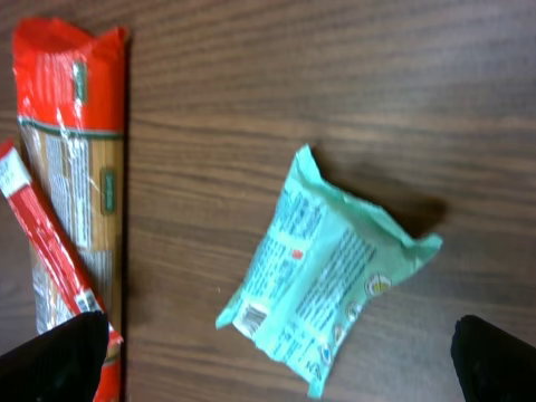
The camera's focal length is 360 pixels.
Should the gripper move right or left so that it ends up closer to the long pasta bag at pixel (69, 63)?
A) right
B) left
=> B
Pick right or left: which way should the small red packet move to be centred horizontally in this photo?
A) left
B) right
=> B
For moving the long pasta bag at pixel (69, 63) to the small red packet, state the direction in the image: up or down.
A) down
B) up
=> A
